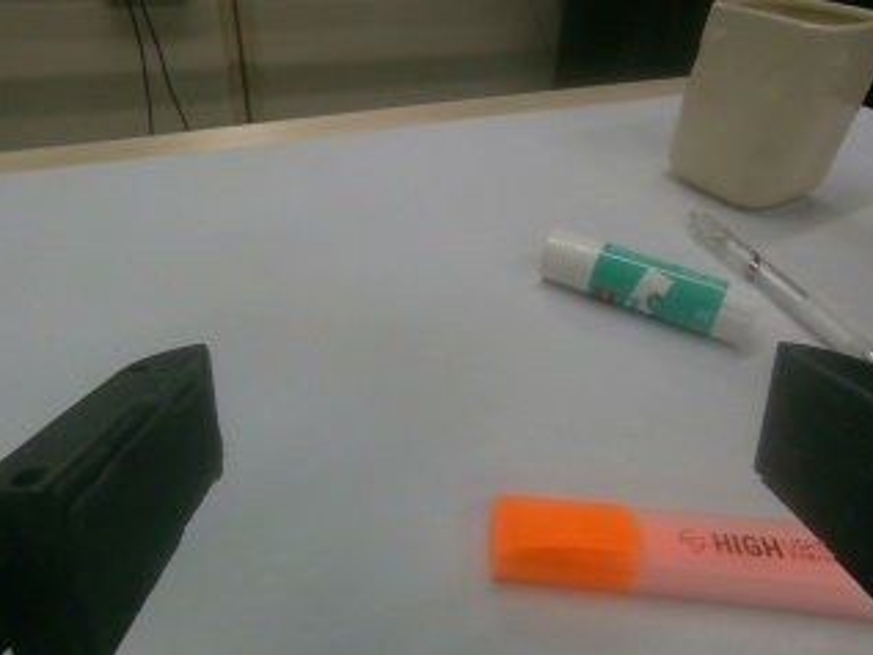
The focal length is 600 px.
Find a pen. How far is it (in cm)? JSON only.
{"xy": [739, 254], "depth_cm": 31.6}
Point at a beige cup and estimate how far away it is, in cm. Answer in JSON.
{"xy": [791, 53], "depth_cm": 31.9}
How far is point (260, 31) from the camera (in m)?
1.40
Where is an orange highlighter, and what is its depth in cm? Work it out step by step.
Location: (576, 543)
Opposite edges: (685, 599), (694, 514)
Span in the image = √((694 − 685)² + (599 − 514)²) = 85 px
True span ≈ 2.4 cm
Depth = focal length × true span ÷ span in the image = 600 × 2.4 ÷ 85 = 16.9 cm
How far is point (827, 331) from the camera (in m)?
0.27
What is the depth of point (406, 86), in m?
1.66
